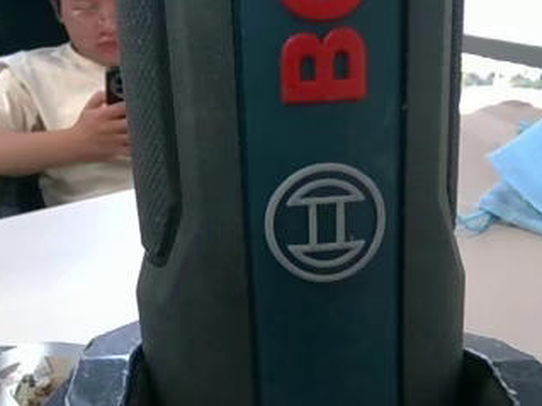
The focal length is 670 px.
What distance separates the spot at pixel (437, 398) from the camera? approximately 2.8 in
Quick check: how far is the spot at pixel (254, 204) from the spot at pixel (221, 50)? approximately 0.6 in
Estimate the distance from the camera to the spot at pixel (70, 384). approximately 2.8 in
What's the camera's distance to the spot at pixel (119, 340)? approximately 3.1 in
Looking at this photo, what's the depth of the spot at pixel (153, 106)? approximately 2.6 in
Are the camera and the spot at pixel (250, 196) separated by more than 2 in? Reply YES or NO. YES
